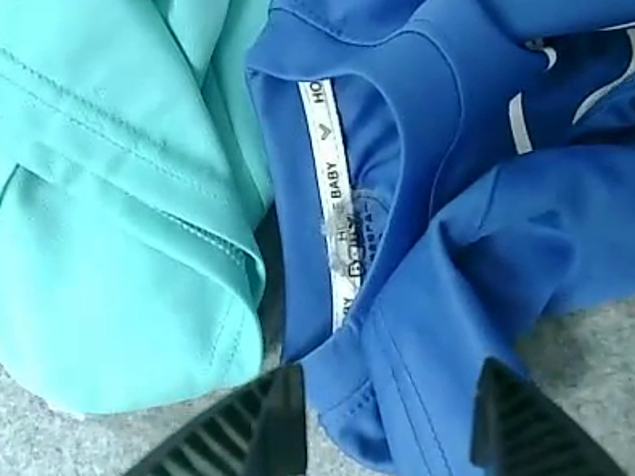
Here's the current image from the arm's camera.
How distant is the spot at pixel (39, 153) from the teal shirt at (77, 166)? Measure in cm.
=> 1.2 cm.
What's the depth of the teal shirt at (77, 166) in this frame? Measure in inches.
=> 8.9 in.
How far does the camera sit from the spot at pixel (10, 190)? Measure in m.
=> 0.237 m.
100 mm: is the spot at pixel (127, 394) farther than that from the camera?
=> Yes.
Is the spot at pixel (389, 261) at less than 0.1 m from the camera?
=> No.
